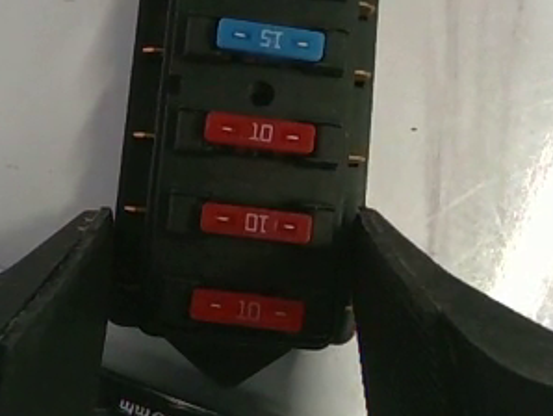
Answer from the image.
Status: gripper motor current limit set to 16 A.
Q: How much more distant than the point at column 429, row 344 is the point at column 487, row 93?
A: 86 millimetres
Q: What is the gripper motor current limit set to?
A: The gripper motor current limit is set to 16 A.
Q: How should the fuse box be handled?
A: Grip its sides gently, avoiding the metal contacts
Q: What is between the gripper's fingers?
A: A black fuse box
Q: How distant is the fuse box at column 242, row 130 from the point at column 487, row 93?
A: 69 millimetres
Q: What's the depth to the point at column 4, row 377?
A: 76 millimetres
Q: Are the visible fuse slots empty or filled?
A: The visible fuse slots are filled.
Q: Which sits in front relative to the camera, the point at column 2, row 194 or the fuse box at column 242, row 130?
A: the fuse box at column 242, row 130
